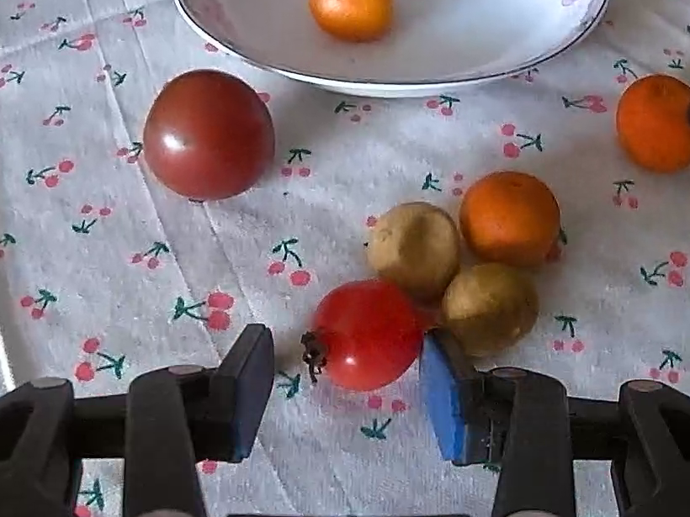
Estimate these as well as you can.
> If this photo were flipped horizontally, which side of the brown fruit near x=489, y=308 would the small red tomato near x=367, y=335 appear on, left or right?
Right
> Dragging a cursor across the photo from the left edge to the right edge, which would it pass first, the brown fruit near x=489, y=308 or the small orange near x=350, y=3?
The small orange
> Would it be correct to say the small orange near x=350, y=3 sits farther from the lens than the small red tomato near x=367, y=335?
Yes
